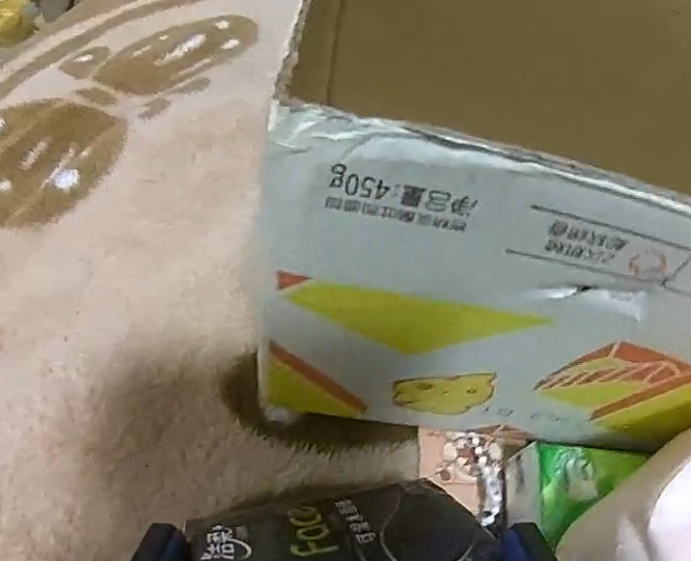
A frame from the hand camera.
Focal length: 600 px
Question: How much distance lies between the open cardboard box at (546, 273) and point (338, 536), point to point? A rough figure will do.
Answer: It comes to 0.07 meters.

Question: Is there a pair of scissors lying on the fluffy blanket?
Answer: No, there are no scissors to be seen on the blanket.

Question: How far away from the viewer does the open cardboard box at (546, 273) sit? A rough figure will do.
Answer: Somewhere near 0.11 meters.

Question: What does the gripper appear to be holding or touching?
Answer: It appears to be holding a black pack with white and green lettering.

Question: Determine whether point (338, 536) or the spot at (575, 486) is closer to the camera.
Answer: The closer one is point (338, 536).

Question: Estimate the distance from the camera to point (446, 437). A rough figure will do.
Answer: Around 0.18 meters.

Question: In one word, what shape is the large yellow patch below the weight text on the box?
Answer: Triangle

